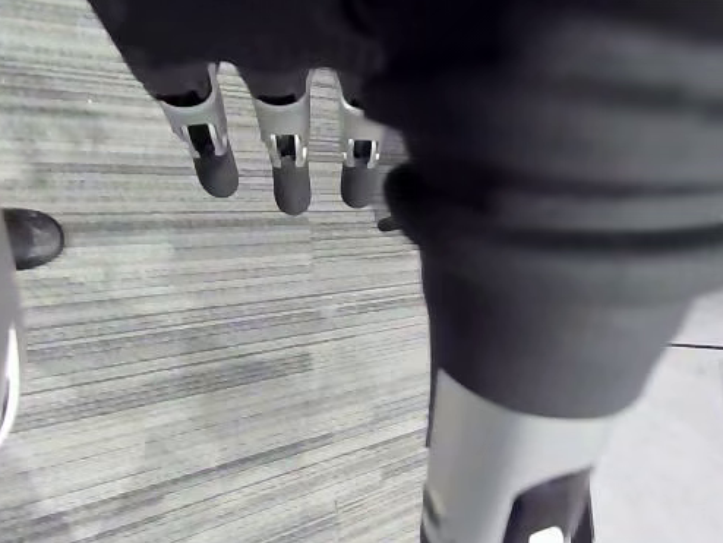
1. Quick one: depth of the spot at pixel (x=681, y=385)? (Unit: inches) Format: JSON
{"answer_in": 31.4}
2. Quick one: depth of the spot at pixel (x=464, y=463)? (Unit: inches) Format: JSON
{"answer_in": 2.6}
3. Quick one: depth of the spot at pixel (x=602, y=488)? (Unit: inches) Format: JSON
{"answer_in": 37.0}
